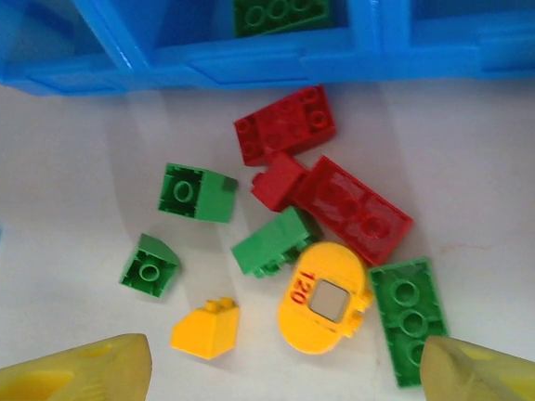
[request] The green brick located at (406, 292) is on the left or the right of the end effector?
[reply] right
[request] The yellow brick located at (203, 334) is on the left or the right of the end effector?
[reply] left
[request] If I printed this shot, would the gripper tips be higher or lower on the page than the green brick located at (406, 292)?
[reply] lower
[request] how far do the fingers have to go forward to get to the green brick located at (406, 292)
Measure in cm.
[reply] 8.7 cm
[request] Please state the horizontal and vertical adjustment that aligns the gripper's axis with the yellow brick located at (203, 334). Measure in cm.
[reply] left 5.1 cm, down 9.2 cm
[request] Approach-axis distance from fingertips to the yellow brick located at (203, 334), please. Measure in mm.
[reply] 102 mm
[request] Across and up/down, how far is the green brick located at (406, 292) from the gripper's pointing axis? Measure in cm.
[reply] right 6.4 cm, down 4.8 cm
